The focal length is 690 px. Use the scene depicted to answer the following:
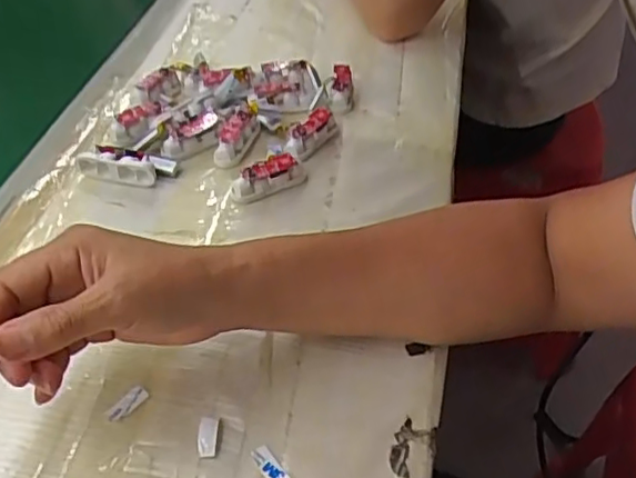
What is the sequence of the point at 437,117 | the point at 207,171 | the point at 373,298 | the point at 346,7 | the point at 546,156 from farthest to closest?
the point at 546,156 → the point at 346,7 → the point at 437,117 → the point at 207,171 → the point at 373,298

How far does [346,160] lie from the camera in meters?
0.564

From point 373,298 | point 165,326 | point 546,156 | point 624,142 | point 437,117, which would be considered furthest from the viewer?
point 624,142

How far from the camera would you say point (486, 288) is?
1.332 feet

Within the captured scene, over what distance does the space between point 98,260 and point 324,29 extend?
46.8 cm

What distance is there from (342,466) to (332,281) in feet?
0.327

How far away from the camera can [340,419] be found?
39.1 cm

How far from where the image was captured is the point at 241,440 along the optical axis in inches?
14.89

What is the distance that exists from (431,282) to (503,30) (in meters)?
0.580

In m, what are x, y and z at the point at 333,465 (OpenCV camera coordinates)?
(0.008, 0.122, 0.370)

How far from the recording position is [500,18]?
86.3 centimetres

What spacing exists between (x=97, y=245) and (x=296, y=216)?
0.193 meters

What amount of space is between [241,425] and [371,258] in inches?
4.68

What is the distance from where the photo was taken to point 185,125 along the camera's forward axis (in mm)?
565

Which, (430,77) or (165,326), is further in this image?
(430,77)

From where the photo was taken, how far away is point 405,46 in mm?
713

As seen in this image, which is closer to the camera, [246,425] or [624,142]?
[246,425]

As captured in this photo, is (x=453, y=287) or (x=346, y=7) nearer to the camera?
(x=453, y=287)

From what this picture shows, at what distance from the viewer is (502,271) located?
15.90 inches

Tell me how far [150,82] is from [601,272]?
0.413 metres

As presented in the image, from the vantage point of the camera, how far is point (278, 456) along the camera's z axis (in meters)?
0.372

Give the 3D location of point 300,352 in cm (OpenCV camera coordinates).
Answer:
(-1.1, 6.9, 41.9)

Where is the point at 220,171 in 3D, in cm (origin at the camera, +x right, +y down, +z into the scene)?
(-7.9, -5.4, 55.4)
